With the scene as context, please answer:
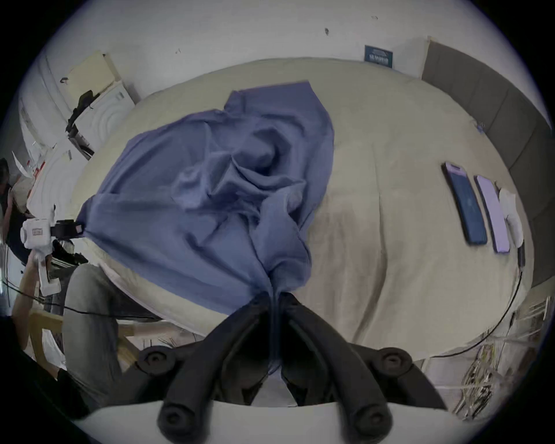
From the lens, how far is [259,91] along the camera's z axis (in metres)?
0.28

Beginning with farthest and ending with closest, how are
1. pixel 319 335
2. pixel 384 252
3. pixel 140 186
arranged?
1. pixel 140 186
2. pixel 384 252
3. pixel 319 335

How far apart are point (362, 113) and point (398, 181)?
6.92 inches

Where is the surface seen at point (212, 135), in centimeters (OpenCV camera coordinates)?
(-11.6, -15.4, 25.1)

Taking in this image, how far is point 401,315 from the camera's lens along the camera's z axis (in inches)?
4.65

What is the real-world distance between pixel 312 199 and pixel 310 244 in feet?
0.17

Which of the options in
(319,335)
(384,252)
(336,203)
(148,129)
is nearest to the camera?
(319,335)

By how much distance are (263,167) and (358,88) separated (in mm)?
387

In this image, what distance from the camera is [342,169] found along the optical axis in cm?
19.8

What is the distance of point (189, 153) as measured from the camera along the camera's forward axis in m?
0.25

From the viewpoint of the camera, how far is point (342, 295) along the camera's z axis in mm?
140

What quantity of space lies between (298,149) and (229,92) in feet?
1.20

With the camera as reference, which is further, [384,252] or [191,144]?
[191,144]

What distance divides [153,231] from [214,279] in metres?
0.13

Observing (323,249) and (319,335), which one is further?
(323,249)

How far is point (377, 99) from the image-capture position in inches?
10.93

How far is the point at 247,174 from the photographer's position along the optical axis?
0.632 feet

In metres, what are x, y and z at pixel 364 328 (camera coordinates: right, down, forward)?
(0.084, 0.102, 0.121)

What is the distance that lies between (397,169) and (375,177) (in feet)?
0.15

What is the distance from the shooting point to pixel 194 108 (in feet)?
1.18

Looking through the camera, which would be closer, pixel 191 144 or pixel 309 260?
pixel 309 260

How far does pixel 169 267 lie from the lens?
0.586 ft

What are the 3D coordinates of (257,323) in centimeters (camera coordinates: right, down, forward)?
(-1.0, 5.1, 7.2)
